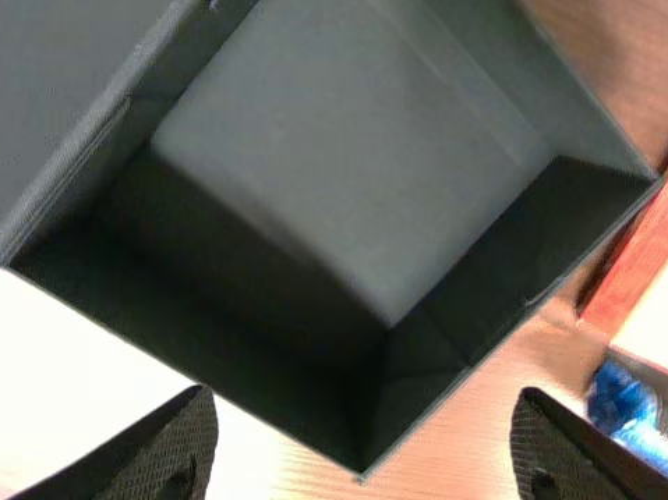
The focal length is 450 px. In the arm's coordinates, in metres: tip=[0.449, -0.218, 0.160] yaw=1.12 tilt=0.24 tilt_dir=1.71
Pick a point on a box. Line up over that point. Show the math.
Box: at (308, 181)
Where the gripper would land: (297, 215)
Error right in the image ~ 0.007 m
Error up in the image ~ 0.019 m
Image right, in the arm's axes = (cos(yaw), sin(yaw)) = (cos(1.12), sin(1.12)) = (0.436, 0.900)
Image up, in the arm's axes = (-sin(yaw), cos(yaw)) = (-0.900, 0.436)
Move = error right * image right + error up * image up = 0.007 * (0.436, 0.900) + 0.019 * (-0.900, 0.436) = (-0.014, 0.015) m
New position = tip + move = (0.449, -0.218) + (-0.014, 0.015) = (0.435, -0.203) m
Distance to move = sqrt((-0.014)**2 + 0.015**2) = 0.021 m
Lined up already (within 0.02 m)? 0.021 >= 0.02, so no
